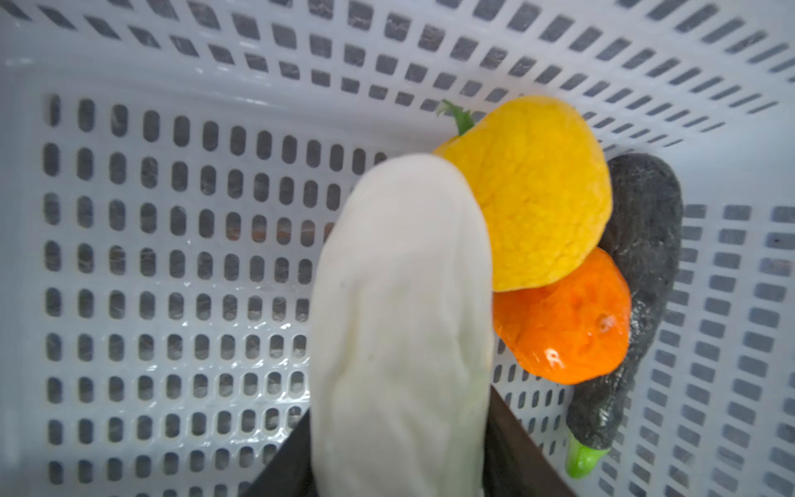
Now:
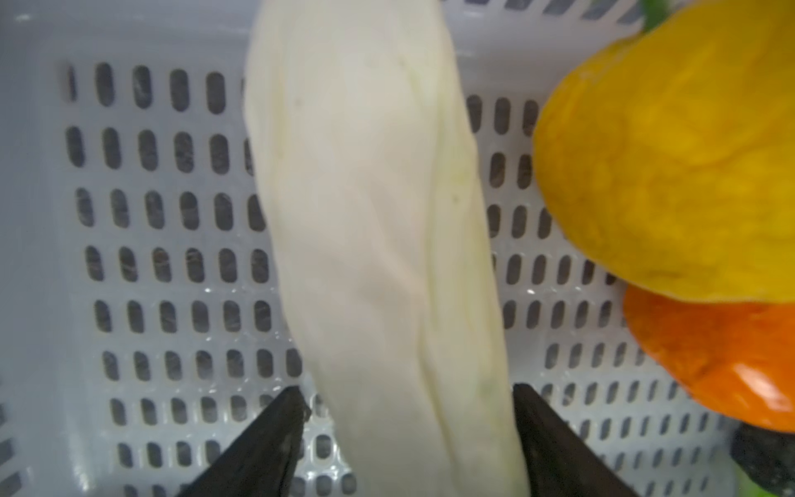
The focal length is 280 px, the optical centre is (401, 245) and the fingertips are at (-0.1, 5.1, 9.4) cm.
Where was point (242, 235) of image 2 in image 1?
[192, 240]
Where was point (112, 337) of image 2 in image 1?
[59, 321]
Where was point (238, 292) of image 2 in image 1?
[184, 286]
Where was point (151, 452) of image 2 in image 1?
[83, 427]
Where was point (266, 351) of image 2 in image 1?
[203, 336]
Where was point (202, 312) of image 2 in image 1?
[148, 301]
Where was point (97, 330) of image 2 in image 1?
[45, 314]
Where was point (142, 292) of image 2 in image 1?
[95, 282]
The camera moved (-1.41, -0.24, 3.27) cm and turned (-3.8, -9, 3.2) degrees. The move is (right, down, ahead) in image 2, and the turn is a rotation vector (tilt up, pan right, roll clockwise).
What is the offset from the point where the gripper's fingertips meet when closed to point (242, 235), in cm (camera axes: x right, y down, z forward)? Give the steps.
Match in image 1: (192, 240)
Lens distortion: small
With the camera's turn undone = (192, 240) rotated by (3.8, 9, -3.2) degrees = (253, 232)
Disparity in x = 253 - 242 = 11 px
Pixels from centre = 253 - 401 = -148 px
Depth = (focal length * move right - pixels from centre * move ahead) / disparity = (280 * (-1.41) - (-148) * 3.27) / 11 = (-394.8 - (-483.96)) / 11 = 89.16 / 11 = 8.1 cm
Right of the camera = (x - centre x) * depth / focal length = (242 - 401) * 8.1 / 280 = -4.6 cm
Down from the camera = (y - centre y) * depth / focal length = (235 - 245) * 8.1 / 280 = -0.3 cm
Offset = (right, down, depth) - fingertips = (-4.6, -0.3, 8.1) - (-0.1, 5.1, 9.4) = (-4.5, -5.4, -1.3) cm
Would the fingertips close on that exact spot? no
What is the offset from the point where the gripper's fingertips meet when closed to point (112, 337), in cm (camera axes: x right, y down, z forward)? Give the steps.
Match in image 1: (59, 321)
Lens distortion: small
With the camera's turn undone = (59, 321) rotated by (3.8, 9, -3.2) degrees = (159, 306)
Disparity in x = 159 - 112 = 47 px
Pixels from centre = 159 - 401 = -242 px
Depth = (focal length * move right - pixels from centre * move ahead) / disparity = (280 * (-1.41) - (-242) * 3.27) / 47 = (-394.8 - (-791.34)) / 47 = 396.54 / 47 = 8.4 cm
Right of the camera ≈ -8.7 cm
Down from the camera ≈ 2.6 cm
Offset = (right, down, depth) - fingertips = (-8.7, 2.6, 8.4) - (-0.1, 5.1, 9.4) = (-8.6, -2.5, -1.0) cm
Would the fingertips close on that exact spot? no
